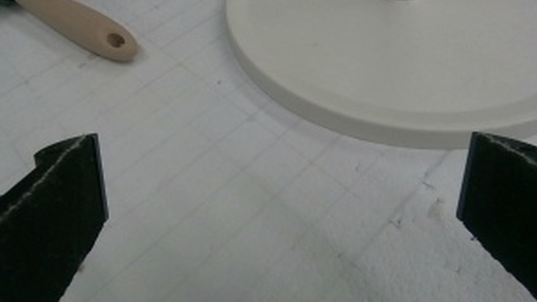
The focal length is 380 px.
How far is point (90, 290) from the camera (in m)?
0.143
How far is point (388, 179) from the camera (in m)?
0.158
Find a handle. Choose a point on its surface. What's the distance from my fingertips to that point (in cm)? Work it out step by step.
Where the fingertips would meet: pixel (270, 155), depth ≈ 11.2 cm
Handle: pixel (88, 28), depth ≈ 22.0 cm
Forward = object depth - fingertip depth = 22.0 - 11.2 = 10.8 cm
Right of the fingertips ≈ -9.6 cm
Down from the fingertips ≈ -6.7 cm
Straight-line distance = sqrt(forward^2 + right^2 + down^2) = sqrt(10.8^2 + (-9.6)^2 + (-6.7)^2) = 15.9 cm
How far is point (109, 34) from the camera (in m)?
0.217
